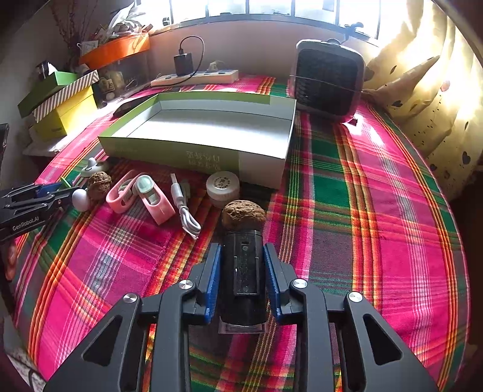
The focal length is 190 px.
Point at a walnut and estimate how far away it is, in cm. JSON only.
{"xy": [244, 216], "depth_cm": 12.0}
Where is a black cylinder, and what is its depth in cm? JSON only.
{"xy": [243, 271], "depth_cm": 9.8}
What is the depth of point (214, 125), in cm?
24.2
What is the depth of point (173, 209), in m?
0.140
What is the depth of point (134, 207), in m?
0.156
